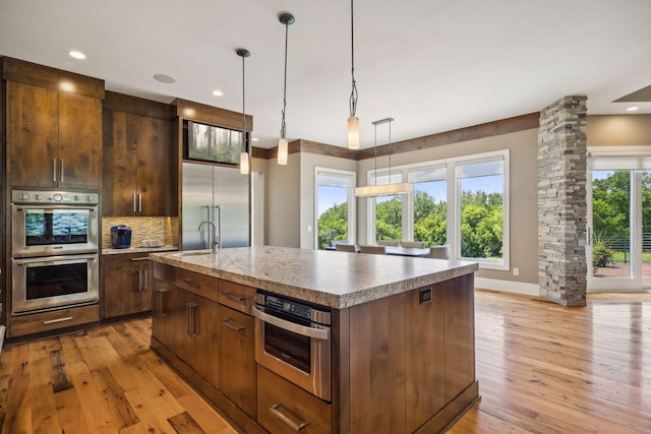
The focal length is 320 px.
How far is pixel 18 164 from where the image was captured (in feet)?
10.6

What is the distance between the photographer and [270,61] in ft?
10.8

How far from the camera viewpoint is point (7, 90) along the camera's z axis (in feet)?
10.5

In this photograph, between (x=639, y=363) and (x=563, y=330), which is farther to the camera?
(x=563, y=330)

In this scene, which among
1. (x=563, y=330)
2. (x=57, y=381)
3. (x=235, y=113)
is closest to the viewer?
(x=57, y=381)

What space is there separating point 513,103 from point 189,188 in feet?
15.4

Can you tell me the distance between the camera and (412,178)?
265 inches

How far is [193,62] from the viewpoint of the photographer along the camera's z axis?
334 cm

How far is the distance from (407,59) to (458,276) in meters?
2.33

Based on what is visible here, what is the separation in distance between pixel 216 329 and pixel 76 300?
254 centimetres

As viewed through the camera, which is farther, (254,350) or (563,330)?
(563,330)

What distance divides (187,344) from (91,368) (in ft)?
3.38

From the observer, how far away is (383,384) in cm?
147

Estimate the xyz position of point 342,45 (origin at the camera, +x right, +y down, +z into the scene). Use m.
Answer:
(0.16, -1.59, 2.97)

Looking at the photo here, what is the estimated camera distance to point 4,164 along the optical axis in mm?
3184

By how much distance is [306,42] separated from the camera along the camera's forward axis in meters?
2.92

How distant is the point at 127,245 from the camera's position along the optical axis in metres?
4.13

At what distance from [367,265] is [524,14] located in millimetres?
2384

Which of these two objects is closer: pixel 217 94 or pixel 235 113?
pixel 217 94

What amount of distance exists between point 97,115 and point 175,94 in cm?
92

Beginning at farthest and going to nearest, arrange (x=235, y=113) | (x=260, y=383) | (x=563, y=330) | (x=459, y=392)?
(x=235, y=113) > (x=563, y=330) > (x=459, y=392) > (x=260, y=383)

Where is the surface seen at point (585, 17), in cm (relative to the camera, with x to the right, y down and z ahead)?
(211, -162, 261)

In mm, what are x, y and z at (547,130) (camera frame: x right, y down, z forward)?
(3275, -1274, 4738)
